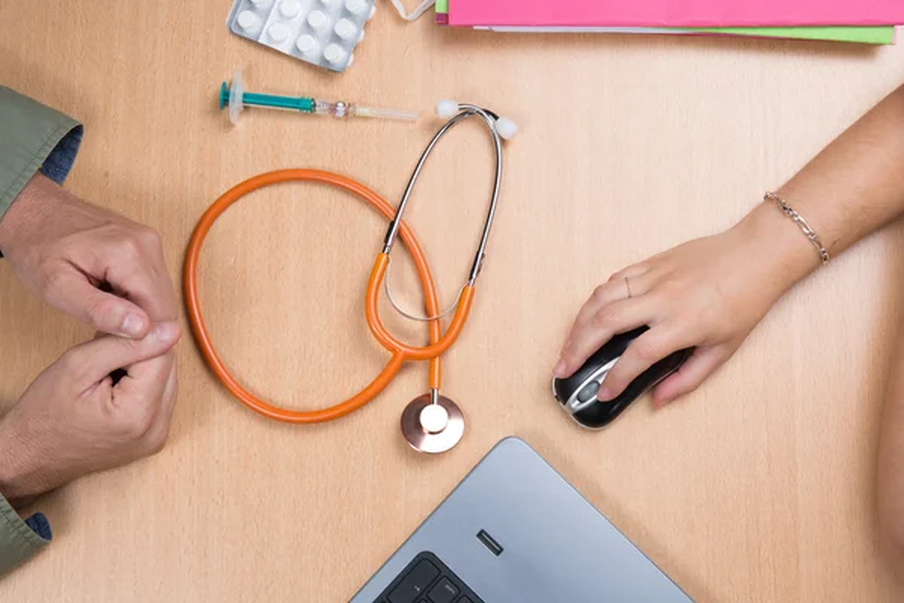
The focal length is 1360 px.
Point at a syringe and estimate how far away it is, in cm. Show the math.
Location: (300, 104)
Edges: (220, 95), (416, 118)
Span in the image = sqrt((416 - 220)**2 + (118 - 95)**2) = 197 px
Real span ~ 14.9 cm
Depth = focal length * real span / span in the image = 1360 * 14.9 / 197 = 102.9 cm
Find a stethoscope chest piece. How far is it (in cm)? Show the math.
Location: (433, 424)
Edges: (403, 418), (463, 430)
Span in the image = sqrt((463 - 403)**2 + (430 - 418)**2) = 61 px
Real span ~ 4.5 cm
Depth = focal length * real span / span in the image = 1360 * 4.5 / 61 = 100.3 cm
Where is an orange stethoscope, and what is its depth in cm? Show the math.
Location: (424, 409)
Edges: (321, 421), (448, 101)
Span in the image = sqrt((448 - 321)**2 + (421 - 101)**2) = 344 px
Real span ~ 24.9 cm
Depth = focal length * real span / span in the image = 1360 * 24.9 / 344 = 98.4 cm
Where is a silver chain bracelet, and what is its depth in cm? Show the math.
Location: (800, 223)
Edges: (772, 193), (827, 263)
Span in the image = sqrt((827 - 772)**2 + (263 - 193)**2) = 89 px
Real span ~ 6.6 cm
Depth = focal length * real span / span in the image = 1360 * 6.6 / 89 = 100.9 cm
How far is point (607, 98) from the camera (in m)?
1.038
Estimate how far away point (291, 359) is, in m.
1.004
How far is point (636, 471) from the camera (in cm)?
98.8
